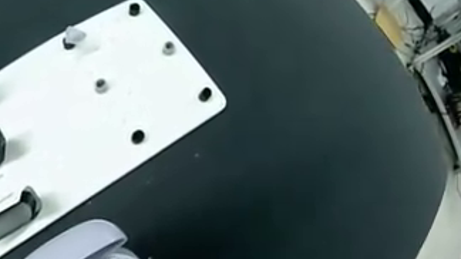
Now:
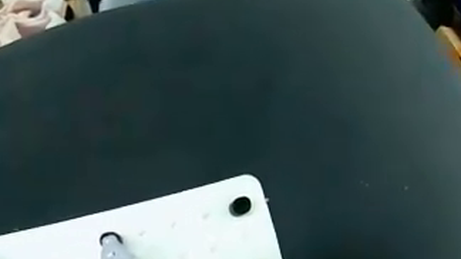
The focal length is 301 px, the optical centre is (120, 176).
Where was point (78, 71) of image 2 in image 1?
out of view
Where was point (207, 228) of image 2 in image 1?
[120, 25]
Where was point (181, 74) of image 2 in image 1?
out of view
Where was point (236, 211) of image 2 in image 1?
[133, 12]
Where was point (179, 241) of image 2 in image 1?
[107, 34]
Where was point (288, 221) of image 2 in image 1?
[167, 16]
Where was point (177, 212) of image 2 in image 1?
[100, 23]
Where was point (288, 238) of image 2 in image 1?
[170, 24]
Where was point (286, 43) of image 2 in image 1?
out of view
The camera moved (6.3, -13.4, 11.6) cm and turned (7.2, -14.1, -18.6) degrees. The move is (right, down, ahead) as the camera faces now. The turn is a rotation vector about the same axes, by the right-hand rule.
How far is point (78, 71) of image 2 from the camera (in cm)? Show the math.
In image 1: out of view, so can't triangulate
Estimated depth ≈ 23.1 cm
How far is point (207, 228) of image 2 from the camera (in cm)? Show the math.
In image 1: (120, 25)
Lens distortion: too large to triangulate
Estimated depth ≈ 17.4 cm
